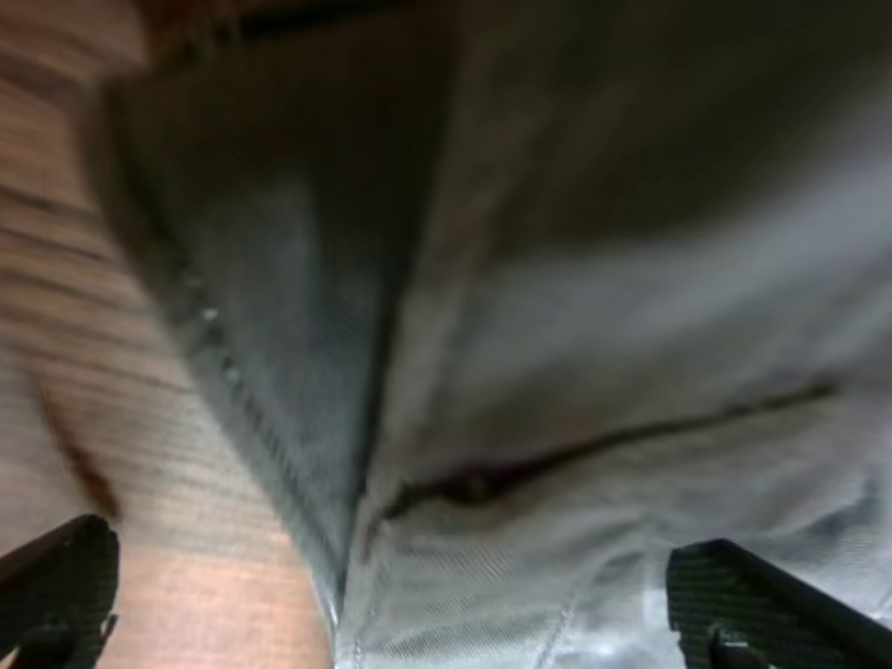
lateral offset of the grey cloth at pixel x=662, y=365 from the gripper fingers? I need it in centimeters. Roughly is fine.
4 to the right
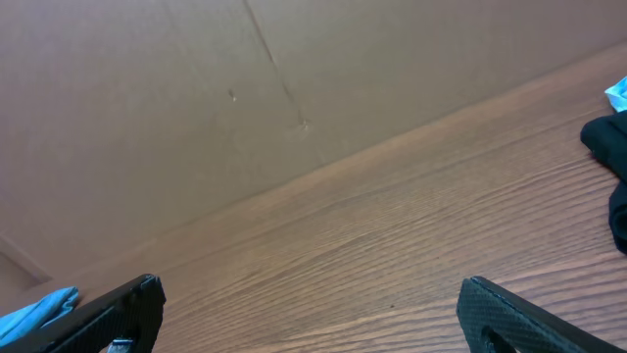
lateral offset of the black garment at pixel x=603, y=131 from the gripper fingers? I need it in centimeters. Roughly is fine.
30 to the right
